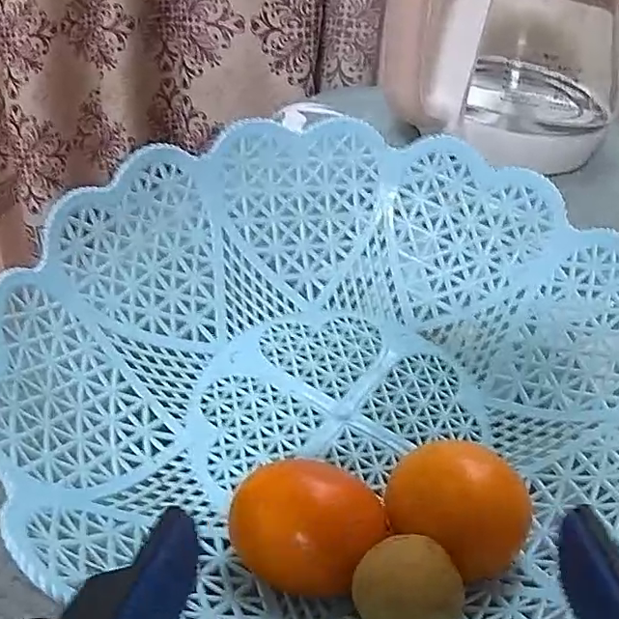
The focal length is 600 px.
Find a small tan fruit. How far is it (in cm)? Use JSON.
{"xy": [408, 590], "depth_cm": 12.9}
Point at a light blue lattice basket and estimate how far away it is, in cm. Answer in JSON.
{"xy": [333, 294], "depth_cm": 24.2}
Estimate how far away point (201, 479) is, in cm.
18.0
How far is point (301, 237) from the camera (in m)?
0.240
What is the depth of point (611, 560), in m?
0.090
